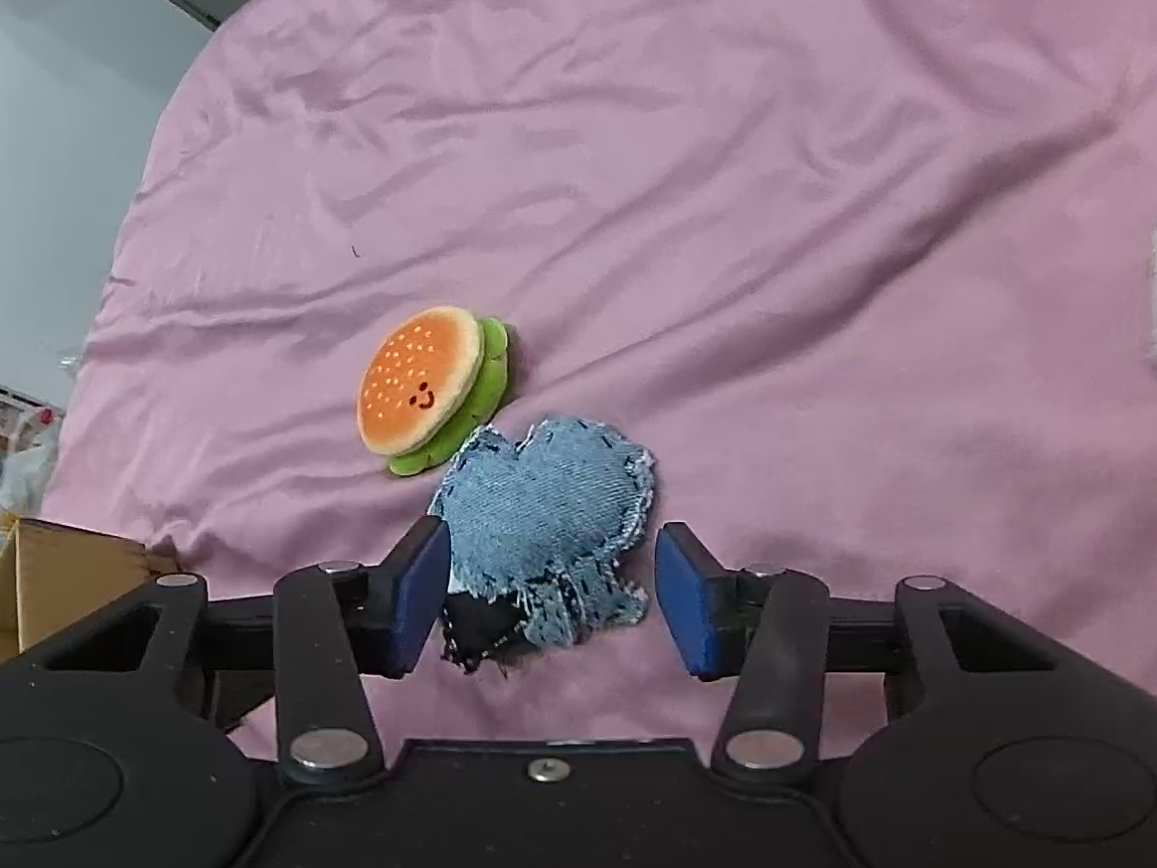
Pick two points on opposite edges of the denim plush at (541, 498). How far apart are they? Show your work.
Actual span ≈ 6.5 cm
Edge pixels: (534, 643), (546, 419)
Span in the image = sqrt((546 - 534)^2 + (643 - 419)^2) = 224 px
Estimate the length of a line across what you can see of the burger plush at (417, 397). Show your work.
Actual span ≈ 6.2 cm
Edge pixels: (368, 447), (496, 319)
Span in the image = sqrt((496 - 368)^2 + (447 - 319)^2) = 181 px
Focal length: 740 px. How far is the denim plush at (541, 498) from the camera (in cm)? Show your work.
Depth = focal length * actual span / span in the image = 740 * 6.5 / 224 = 21.5 cm
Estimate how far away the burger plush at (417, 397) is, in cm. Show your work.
Depth = focal length * actual span / span in the image = 740 * 6.2 / 181 = 25.3 cm
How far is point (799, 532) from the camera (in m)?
0.184
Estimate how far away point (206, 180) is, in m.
0.465
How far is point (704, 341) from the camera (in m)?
0.215
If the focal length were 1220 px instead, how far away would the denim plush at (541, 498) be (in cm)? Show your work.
Depth = focal length * actual span / span in the image = 1220 * 6.5 / 224 = 35.4 cm
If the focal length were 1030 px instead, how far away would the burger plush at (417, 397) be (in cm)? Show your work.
Depth = focal length * actual span / span in the image = 1030 * 6.2 / 181 = 35.3 cm
